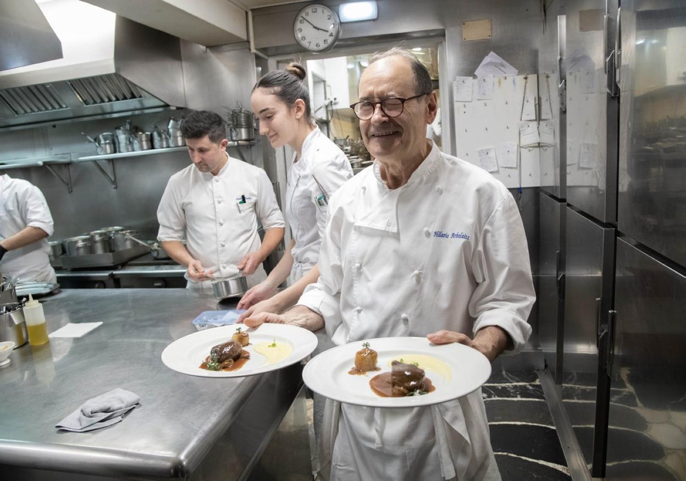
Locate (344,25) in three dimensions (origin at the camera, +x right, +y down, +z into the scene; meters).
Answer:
(0.01, -1.68, 3.91)

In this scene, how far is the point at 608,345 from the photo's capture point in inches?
79.2

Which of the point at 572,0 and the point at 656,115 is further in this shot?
the point at 572,0

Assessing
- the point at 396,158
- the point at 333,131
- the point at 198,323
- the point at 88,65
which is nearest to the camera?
the point at 396,158

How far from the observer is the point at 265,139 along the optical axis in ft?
13.9

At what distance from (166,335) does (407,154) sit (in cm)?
115

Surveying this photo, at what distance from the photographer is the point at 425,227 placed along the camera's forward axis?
146 centimetres

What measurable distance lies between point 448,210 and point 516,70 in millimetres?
2776

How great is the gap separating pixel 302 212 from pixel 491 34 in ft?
7.48

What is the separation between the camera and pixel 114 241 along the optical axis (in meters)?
4.51

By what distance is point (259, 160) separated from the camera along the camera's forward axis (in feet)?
14.1

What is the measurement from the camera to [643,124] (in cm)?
160

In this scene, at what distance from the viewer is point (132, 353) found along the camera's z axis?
1.74 metres

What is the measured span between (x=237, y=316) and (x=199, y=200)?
1.38m

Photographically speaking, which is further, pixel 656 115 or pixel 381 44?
pixel 381 44

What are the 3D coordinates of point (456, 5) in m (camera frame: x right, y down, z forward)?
(0.85, -1.77, 3.76)

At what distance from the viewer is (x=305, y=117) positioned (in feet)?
8.25

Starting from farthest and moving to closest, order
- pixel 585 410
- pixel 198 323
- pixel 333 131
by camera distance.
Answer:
pixel 333 131 > pixel 585 410 > pixel 198 323

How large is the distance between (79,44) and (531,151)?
11.7ft

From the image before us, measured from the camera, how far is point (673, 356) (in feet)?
4.73

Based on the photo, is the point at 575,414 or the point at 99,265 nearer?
the point at 575,414

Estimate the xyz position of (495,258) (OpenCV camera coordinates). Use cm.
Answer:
(42, 5, 138)

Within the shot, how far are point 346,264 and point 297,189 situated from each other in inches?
38.7
